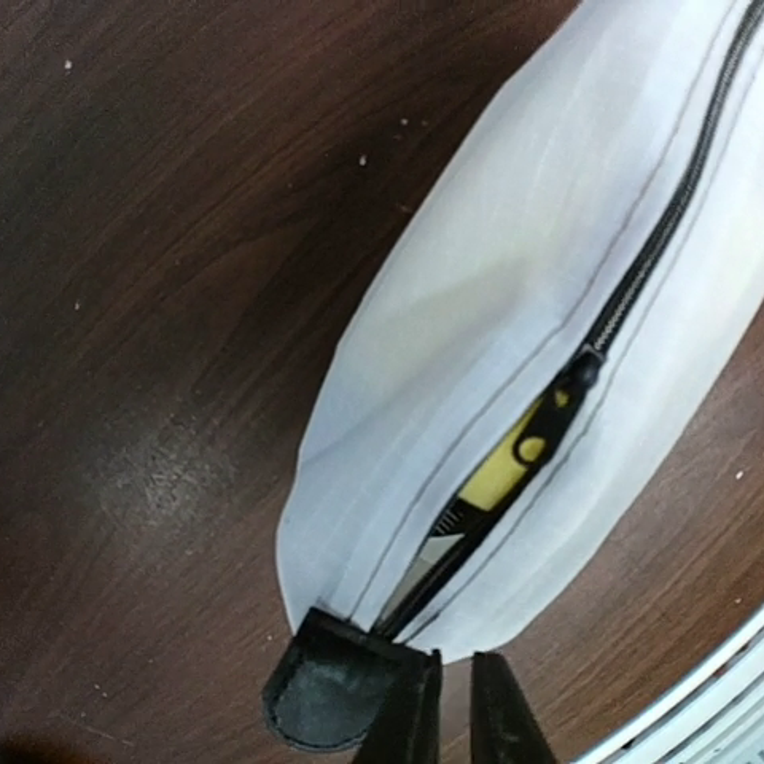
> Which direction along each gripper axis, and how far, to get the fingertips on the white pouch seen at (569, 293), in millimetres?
19 millimetres right; 66 millimetres up; 26 millimetres forward
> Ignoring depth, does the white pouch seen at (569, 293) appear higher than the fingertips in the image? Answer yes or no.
Yes
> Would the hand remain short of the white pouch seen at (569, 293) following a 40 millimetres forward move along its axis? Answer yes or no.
No
